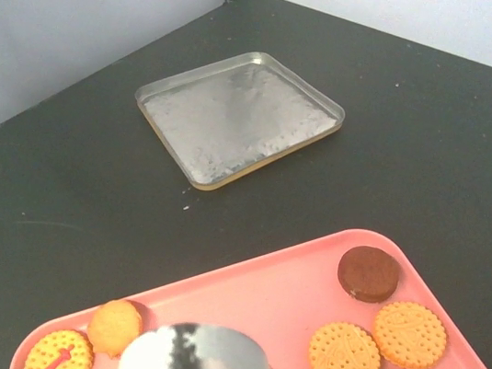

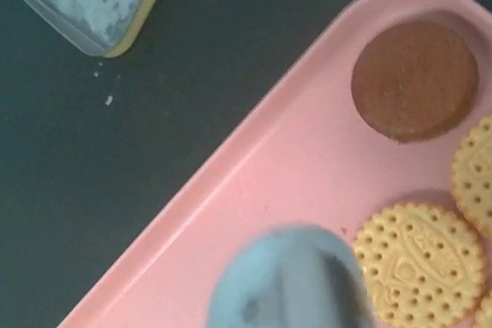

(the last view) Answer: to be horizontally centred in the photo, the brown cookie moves left.
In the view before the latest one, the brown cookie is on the right.
